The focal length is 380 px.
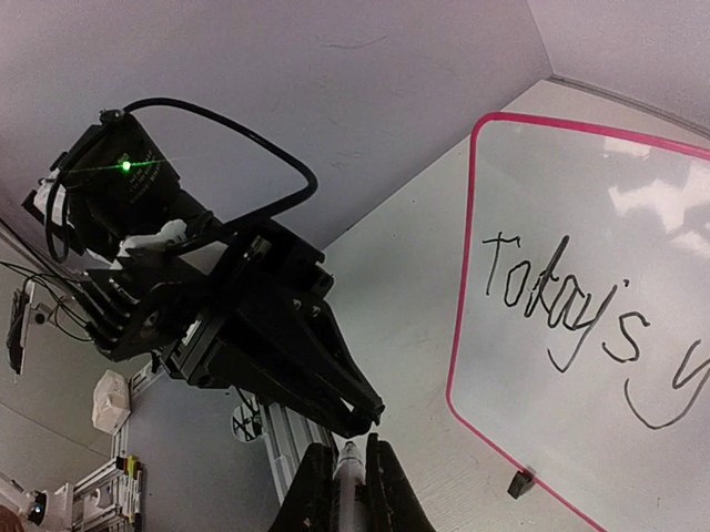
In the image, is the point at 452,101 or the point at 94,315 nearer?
the point at 94,315

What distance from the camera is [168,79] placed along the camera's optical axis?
19.60 inches

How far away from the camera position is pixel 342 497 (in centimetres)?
6.8

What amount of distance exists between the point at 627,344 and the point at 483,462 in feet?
0.719

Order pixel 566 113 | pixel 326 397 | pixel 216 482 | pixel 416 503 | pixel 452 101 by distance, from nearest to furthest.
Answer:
pixel 416 503, pixel 326 397, pixel 216 482, pixel 566 113, pixel 452 101

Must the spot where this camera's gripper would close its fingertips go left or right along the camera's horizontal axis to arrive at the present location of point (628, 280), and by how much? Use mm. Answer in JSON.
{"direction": "right", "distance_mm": 169}

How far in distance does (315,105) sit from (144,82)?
28.4 cm

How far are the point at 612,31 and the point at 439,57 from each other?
0.324 metres

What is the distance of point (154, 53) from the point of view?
18.42 inches

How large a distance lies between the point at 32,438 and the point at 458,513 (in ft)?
5.816

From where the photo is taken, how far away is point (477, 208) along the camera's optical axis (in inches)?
11.32

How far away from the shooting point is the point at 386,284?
23.05 inches

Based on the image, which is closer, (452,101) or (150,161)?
(150,161)

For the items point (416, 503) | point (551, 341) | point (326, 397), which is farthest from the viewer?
point (551, 341)

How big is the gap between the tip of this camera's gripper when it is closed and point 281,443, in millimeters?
454

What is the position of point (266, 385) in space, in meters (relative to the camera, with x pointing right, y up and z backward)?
(-0.038, -0.055, -0.170)

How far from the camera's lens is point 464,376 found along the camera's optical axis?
0.345 metres

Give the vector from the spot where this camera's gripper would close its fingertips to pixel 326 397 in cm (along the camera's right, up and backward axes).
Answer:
(-1.2, -0.8, -7.4)

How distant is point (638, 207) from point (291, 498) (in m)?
0.224

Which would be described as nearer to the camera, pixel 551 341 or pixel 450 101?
pixel 551 341

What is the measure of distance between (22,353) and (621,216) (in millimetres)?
810

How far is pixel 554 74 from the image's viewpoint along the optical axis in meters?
0.686

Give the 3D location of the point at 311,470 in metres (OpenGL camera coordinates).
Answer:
(-0.008, -0.045, -0.077)

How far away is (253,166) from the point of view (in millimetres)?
623

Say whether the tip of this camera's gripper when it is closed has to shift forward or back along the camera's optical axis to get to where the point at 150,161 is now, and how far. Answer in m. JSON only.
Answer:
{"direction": "forward", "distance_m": 0.091}

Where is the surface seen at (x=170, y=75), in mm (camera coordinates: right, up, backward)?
(-274, 296, -496)

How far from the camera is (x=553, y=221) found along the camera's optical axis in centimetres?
23.1
